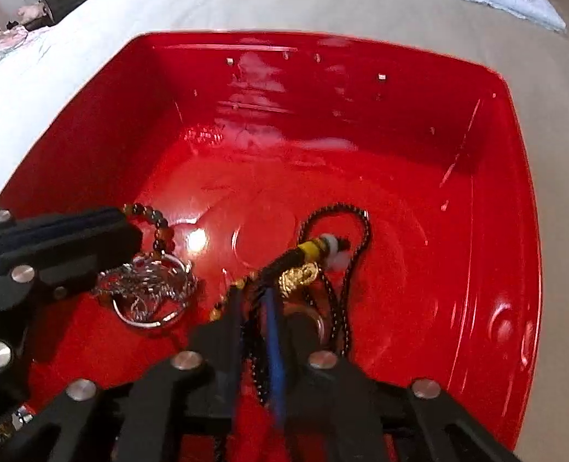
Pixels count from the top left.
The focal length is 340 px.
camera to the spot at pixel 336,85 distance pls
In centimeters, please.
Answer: approx. 19.9 centimeters
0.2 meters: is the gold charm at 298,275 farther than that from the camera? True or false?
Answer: false
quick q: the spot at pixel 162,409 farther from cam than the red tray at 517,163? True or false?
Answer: false
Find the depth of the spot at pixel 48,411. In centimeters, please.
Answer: approx. 5.2 centimeters
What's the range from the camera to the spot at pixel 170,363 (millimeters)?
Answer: approx. 75 millimeters
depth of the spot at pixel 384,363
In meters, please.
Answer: approx. 0.149 meters
